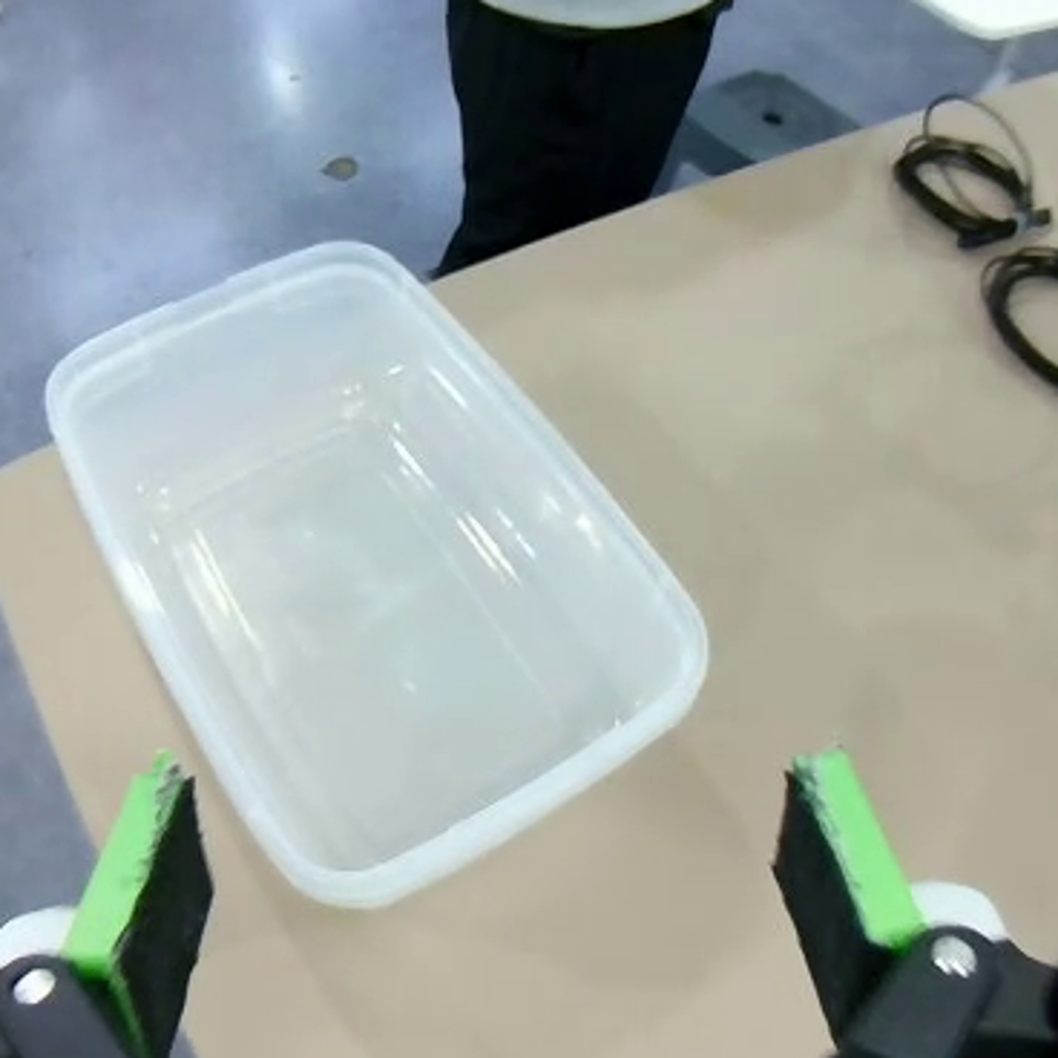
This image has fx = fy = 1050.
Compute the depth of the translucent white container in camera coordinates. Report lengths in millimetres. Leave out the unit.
565
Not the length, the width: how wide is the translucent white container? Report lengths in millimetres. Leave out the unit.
213
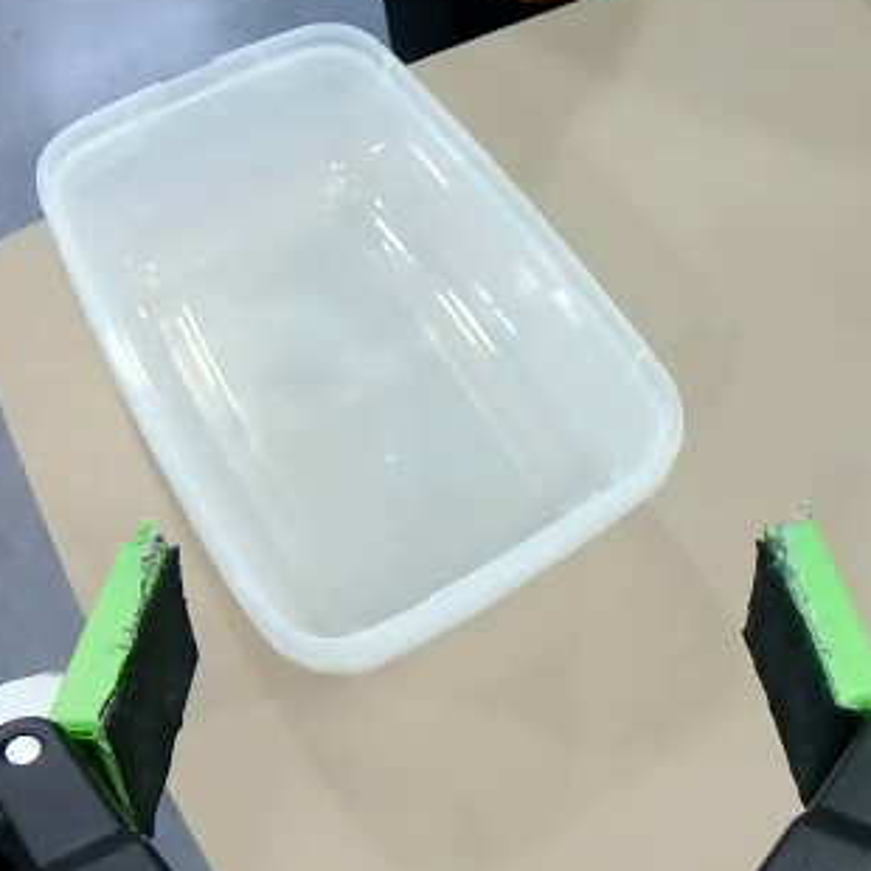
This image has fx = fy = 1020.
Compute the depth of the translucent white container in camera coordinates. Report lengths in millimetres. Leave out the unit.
563
